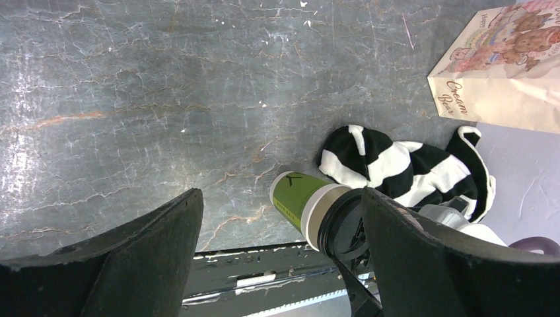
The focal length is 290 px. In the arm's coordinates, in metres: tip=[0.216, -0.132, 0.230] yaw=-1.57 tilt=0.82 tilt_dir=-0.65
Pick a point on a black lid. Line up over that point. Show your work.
Black lid: pixel (341, 239)
Spot straight below the gripper: (177, 135)
Error right in the picture: about 0.130 m
Error up in the picture: about -0.110 m
Picture right, in the arm's axes = (cos(yaw), sin(yaw)) = (cos(-1.57), sin(-1.57)) = (0.001, -1.000)
Picture up, in the arm's axes = (-sin(yaw), cos(yaw)) = (1.000, 0.001)
Move = error right * picture right + error up * picture up = 0.130 * (0.001, -1.000) + (-0.110) * (1.000, 0.001) = (-0.110, -0.130) m
Target = tip + move = (0.216, -0.132) + (-0.110, -0.130) = (0.106, -0.262) m
Length of the move = sqrt((-0.110)^2 + (-0.130)^2) = 0.170 m
Lined up before moving (within 0.02 m)? 0.170 >= 0.02, so no
